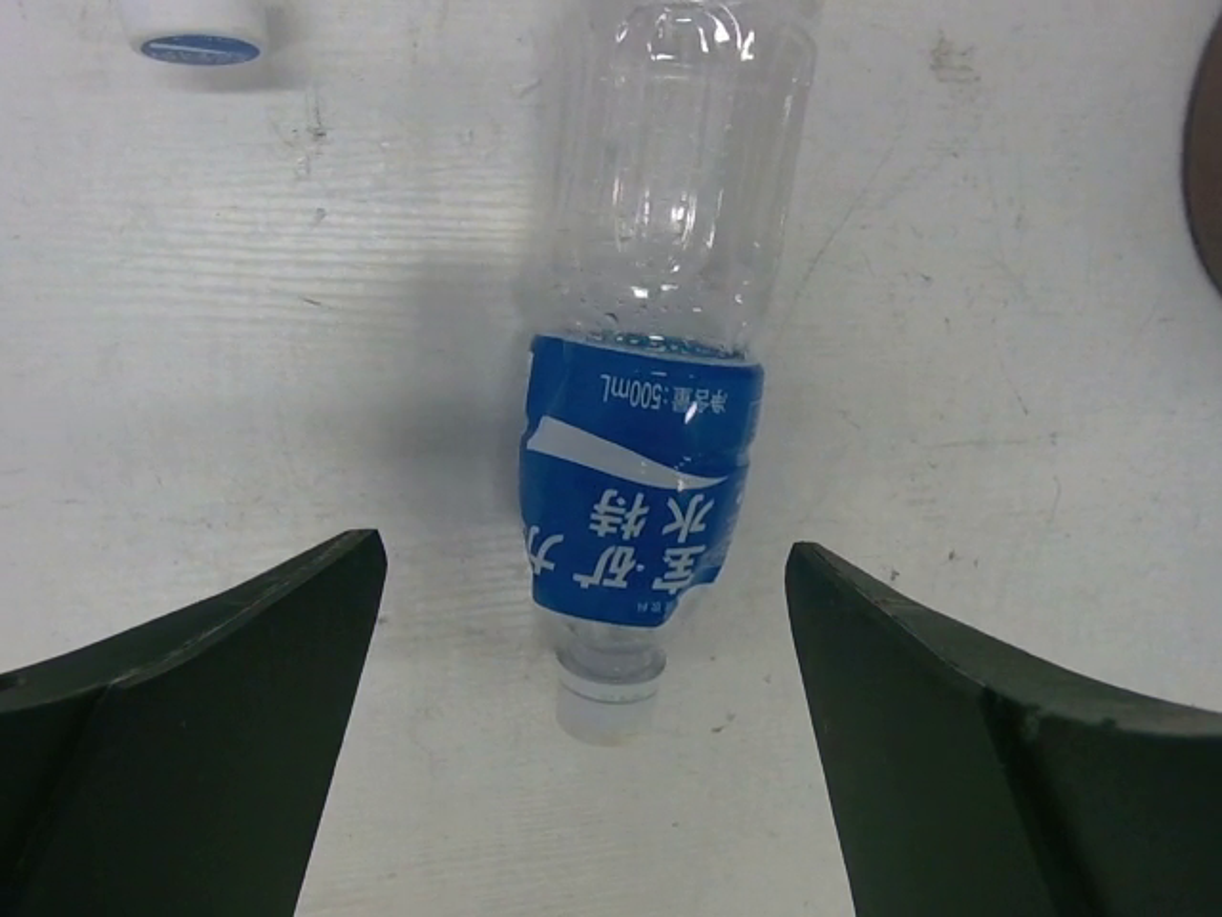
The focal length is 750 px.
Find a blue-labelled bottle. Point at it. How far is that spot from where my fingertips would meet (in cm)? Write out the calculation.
Where the fingertips would meet: at (581, 553), depth ≈ 14.9 cm
Blue-labelled bottle: at (642, 478), depth ≈ 17.8 cm
Ahead = object depth − fingertip depth = 17.8 − 14.9 = 2.9 cm
Right of the fingertips ≈ 1.3 cm
Down from the fingertips ≈ -1.4 cm
Straight-line distance = √(ahead² + right² + down²) = √(2.9² + 1.3² + (-1.4)²) = 3.5 cm
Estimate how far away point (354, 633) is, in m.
0.14
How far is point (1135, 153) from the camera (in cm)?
25.4
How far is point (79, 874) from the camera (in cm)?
6.9
